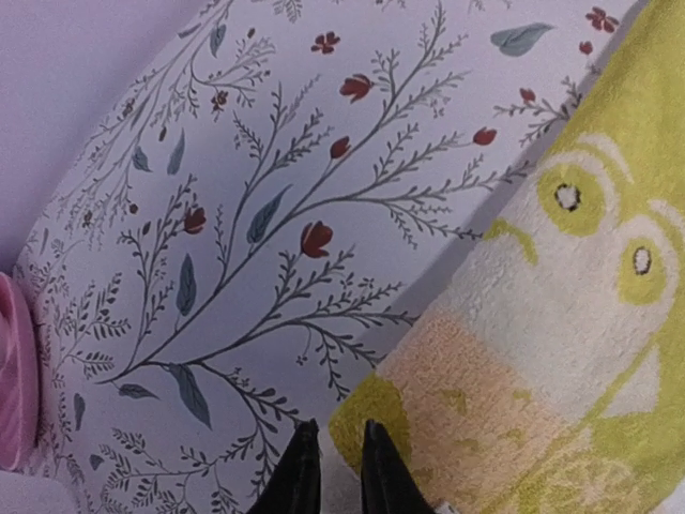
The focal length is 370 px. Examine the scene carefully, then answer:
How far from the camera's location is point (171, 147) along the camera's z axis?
204 millimetres

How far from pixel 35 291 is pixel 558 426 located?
1.281 ft

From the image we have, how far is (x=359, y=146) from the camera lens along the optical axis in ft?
0.498

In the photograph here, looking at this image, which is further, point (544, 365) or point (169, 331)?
point (169, 331)

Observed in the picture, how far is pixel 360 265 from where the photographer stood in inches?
5.54

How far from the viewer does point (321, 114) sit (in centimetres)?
16.3

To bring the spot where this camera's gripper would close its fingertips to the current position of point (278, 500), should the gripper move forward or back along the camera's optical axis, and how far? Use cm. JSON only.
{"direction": "back", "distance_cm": 3.6}

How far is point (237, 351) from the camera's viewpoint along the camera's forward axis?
0.509ft

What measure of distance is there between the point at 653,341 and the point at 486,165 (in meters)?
0.088

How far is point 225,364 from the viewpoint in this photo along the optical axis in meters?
0.156

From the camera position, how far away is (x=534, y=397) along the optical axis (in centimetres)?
9.7

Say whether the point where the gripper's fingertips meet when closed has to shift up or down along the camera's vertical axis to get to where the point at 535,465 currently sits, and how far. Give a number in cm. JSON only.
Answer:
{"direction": "down", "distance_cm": 1.7}

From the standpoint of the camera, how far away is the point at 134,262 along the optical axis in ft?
0.646

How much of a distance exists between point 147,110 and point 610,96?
0.905 feet

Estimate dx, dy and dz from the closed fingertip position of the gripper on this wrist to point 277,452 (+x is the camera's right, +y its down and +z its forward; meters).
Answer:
(-0.027, 0.033, 0.044)

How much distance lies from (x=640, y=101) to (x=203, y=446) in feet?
0.782

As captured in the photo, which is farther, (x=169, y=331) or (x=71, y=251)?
(x=71, y=251)

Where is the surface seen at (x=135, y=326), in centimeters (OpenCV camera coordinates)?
(-11.8, 4.3, 18.7)

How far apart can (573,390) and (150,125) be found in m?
0.276

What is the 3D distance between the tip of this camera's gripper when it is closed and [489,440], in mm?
48

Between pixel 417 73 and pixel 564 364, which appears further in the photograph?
pixel 417 73

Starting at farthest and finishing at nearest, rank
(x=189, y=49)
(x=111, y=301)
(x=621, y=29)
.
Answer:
(x=189, y=49), (x=111, y=301), (x=621, y=29)

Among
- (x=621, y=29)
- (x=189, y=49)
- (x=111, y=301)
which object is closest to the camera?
(x=621, y=29)

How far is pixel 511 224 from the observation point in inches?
4.27

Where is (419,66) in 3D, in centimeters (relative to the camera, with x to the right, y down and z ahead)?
(3.6, -8.4, 14.8)

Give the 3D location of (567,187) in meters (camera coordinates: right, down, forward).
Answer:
(0.075, -0.021, 0.103)

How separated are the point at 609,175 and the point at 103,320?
0.901ft
